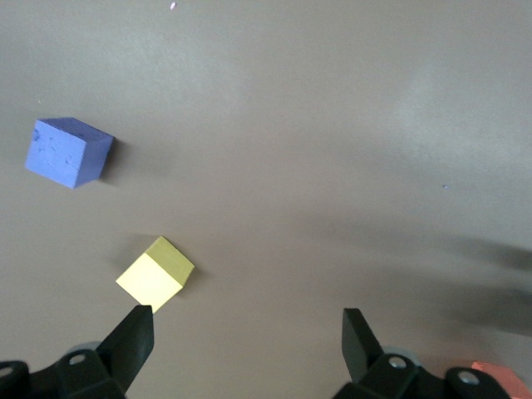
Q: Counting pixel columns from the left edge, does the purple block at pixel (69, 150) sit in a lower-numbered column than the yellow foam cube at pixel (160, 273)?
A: yes
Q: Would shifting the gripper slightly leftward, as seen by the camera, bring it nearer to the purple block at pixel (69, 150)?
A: yes
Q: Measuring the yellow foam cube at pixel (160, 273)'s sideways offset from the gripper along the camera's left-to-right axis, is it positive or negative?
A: negative
